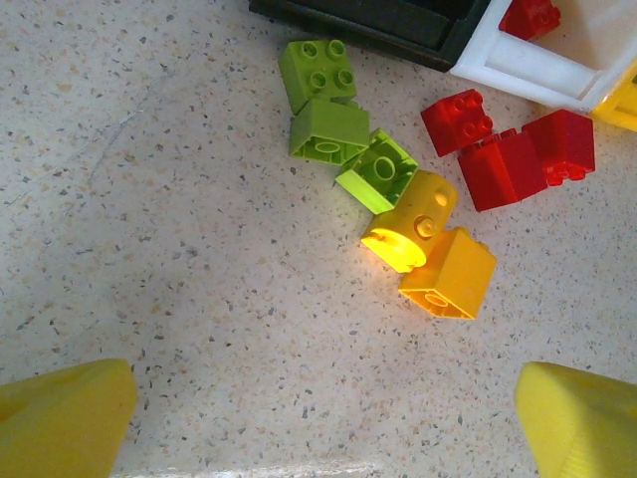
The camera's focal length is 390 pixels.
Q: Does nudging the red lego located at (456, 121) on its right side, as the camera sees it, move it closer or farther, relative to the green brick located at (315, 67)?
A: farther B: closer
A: B
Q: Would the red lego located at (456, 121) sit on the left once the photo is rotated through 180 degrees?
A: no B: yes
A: B
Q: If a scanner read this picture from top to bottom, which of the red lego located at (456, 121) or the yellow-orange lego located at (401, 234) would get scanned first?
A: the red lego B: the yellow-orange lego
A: A
